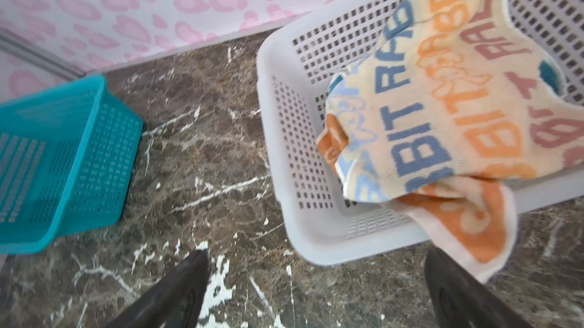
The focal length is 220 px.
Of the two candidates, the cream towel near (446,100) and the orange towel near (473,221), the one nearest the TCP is the orange towel.
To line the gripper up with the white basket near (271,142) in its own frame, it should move 1.8 in left and 1.1 in down.
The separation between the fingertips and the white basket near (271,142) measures 6.4 in.
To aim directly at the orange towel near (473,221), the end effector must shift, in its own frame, down.
